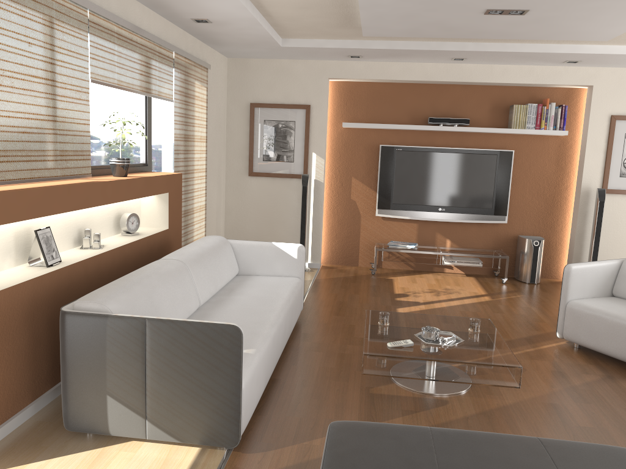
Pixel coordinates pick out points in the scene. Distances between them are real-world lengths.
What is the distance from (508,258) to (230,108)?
3775mm

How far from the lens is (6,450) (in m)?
2.55

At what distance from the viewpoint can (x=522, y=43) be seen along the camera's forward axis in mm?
5364

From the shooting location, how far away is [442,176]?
6.60 metres

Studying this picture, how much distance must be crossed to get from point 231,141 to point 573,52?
3.87m

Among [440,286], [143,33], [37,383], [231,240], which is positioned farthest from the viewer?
[440,286]

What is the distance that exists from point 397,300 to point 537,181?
2.53 meters

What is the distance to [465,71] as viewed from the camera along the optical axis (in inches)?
246

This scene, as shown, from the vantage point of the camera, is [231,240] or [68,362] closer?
[68,362]

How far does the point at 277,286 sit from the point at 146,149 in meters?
1.81

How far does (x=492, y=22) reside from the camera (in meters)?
4.26

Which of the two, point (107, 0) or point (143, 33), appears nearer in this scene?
point (107, 0)

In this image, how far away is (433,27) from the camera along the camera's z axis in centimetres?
450

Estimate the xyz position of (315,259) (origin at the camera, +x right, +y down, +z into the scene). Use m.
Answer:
(0.03, 0.32, 6.77)

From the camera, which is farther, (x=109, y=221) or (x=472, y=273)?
(x=472, y=273)

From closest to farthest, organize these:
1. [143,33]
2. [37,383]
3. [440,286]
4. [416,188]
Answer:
[37,383]
[143,33]
[440,286]
[416,188]

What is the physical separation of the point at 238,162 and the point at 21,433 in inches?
175

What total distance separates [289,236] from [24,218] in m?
4.19

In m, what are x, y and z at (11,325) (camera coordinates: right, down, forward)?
(-1.50, 0.46, 2.70)

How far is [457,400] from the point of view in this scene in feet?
10.8

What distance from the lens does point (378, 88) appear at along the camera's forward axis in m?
6.62

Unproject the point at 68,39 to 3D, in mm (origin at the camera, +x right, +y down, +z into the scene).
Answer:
(-1436, -1142, 3179)

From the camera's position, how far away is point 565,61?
19.1 feet
